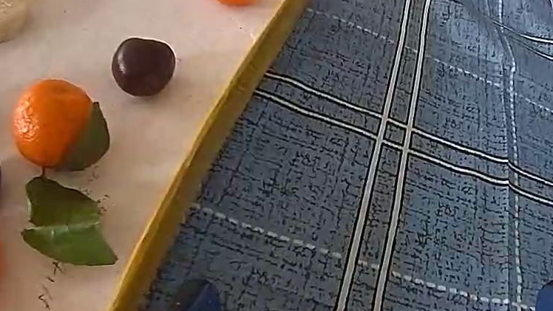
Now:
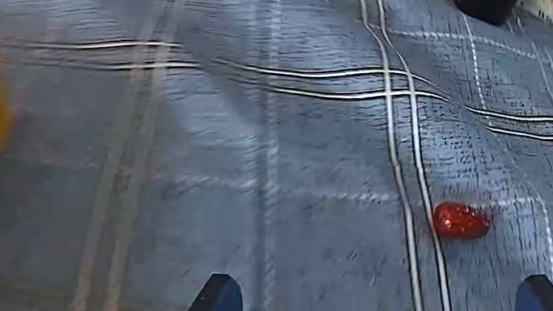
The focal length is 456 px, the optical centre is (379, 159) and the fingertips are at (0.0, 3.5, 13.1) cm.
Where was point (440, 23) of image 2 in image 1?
out of view
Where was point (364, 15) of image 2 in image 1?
out of view
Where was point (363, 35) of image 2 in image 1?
out of view
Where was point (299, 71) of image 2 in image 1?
[518, 31]
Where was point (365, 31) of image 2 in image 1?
out of view
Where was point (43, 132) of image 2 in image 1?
[345, 8]
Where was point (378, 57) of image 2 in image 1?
out of view
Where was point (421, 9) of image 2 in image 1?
out of view
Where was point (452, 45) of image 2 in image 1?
out of view
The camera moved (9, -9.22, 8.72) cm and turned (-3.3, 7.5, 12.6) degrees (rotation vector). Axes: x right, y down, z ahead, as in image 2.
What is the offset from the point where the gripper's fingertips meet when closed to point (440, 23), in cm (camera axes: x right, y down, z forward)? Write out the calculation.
In image 1: out of view, so can't triangulate
Depth by eye ≈ 34.1 cm
Right of the camera ≈ 4.7 cm
Down from the camera ≈ -10.6 cm
From the fingertips = (right, down, depth) - fingertips = (4.7, -10.6, 34.1) - (0.0, 3.5, 13.1) = (4.7, -14.1, 21.0) cm
Between the fingers? no
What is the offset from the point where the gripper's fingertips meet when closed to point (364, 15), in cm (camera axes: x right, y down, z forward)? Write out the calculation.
In image 1: out of view, so can't triangulate
Depth by eye ≈ 33.0 cm
Right of the camera ≈ -1.2 cm
Down from the camera ≈ -10.8 cm
From the fingertips = (right, down, depth) - fingertips = (-1.2, -10.8, 33.0) - (0.0, 3.5, 13.1) = (-1.2, -14.3, 19.9) cm
Between the fingers? no
